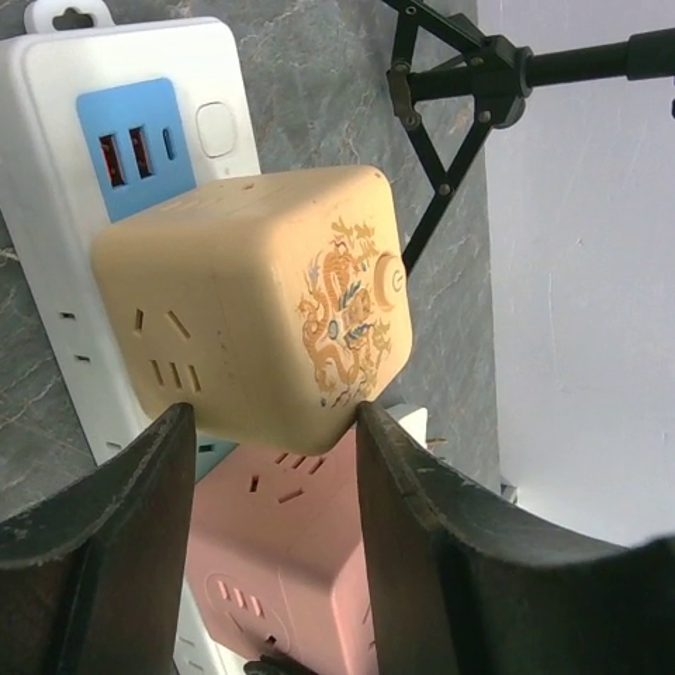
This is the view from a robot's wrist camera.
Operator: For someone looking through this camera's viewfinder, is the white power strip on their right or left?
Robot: left
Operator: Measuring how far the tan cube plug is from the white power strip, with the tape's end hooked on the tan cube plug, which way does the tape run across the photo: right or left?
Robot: left
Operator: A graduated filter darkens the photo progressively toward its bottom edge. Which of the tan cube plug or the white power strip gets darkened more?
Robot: the tan cube plug
